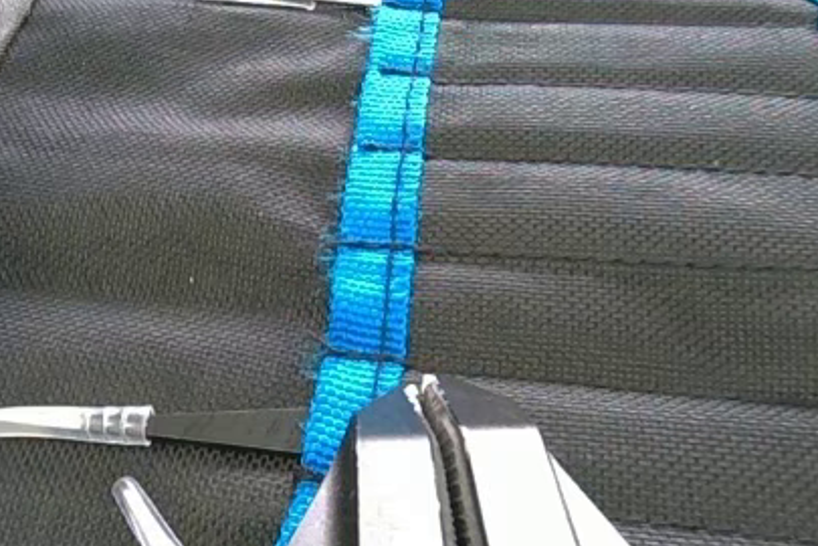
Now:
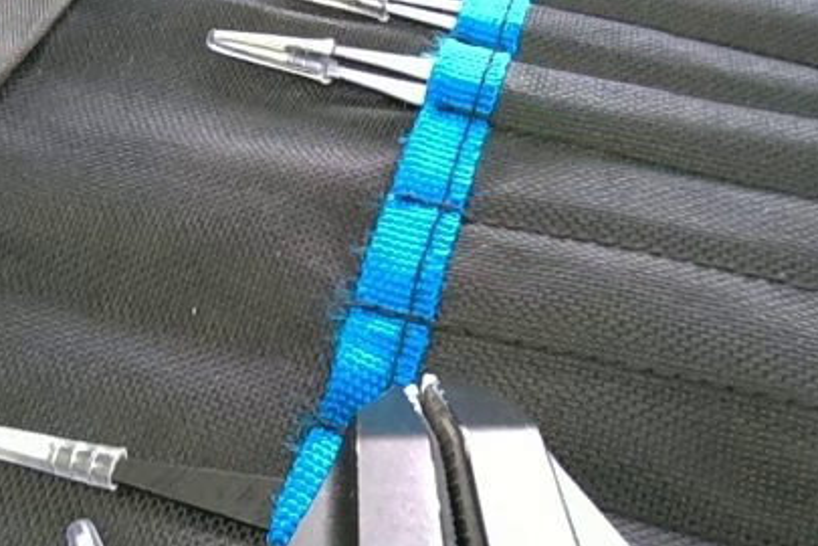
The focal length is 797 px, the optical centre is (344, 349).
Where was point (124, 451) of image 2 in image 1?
[151, 409]
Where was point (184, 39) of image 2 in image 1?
[131, 41]
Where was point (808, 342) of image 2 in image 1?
[749, 214]
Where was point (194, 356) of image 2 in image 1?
[200, 318]
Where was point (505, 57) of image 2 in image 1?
[435, 16]
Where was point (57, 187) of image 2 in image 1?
[39, 189]
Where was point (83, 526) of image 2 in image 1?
[127, 483]
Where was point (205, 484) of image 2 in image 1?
[234, 423]
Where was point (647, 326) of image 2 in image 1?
[606, 223]
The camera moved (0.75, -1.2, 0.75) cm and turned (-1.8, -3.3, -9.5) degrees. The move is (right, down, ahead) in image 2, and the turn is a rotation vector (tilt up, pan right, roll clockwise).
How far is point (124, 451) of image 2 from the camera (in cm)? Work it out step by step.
Match in image 1: (151, 409)
Lens distortion: small
Without the rotation = (151, 409) rotated by (1.8, 3.3, 9.5) degrees = (194, 355)
Parallax in y = 355 - 451 = -96 px
Pixels from centre = 355 - 349 = 6 px
Depth = (focal length * move down - pixels from centre * move ahead) / parallax = (797 * (-1.2) - 6 * 0.75) / (-96) = (-956.4 - 4.5) / (-96) = -960.9 / (-96) = 10.0 cm
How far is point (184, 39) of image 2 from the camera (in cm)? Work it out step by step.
Match in image 1: (131, 41)
Lens distortion: small
Without the rotation = (131, 41) rotated by (1.8, 3.3, 9.5) degrees = (232, -12)
Parallax in y = -12 - 39 = -51 px
Pixels from centre = -12 - 349 = -361 px
Depth = (focal length * move down - pixels from centre * move ahead) / parallax = (797 * (-1.2) - (-361) * 0.75) / (-51) = (-956.4 - (-270.75)) / (-51) = -685.65 / (-51) = 13.4 cm
